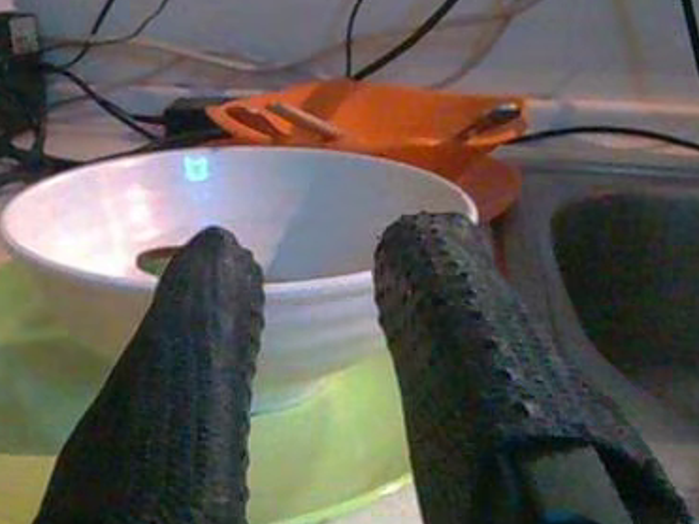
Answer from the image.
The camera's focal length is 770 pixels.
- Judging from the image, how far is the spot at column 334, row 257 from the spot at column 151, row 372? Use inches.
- Straight line: 9.4 inches.
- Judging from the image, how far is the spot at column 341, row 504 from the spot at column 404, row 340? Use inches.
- Straight line: 5.4 inches.
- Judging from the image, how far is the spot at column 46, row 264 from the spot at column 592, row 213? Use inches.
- Straight line: 16.9 inches.
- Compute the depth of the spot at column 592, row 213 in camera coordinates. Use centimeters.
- Estimated at 54.9 centimeters.
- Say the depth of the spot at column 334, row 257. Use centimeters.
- 30.9 centimeters or so.
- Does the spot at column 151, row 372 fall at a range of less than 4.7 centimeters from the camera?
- No
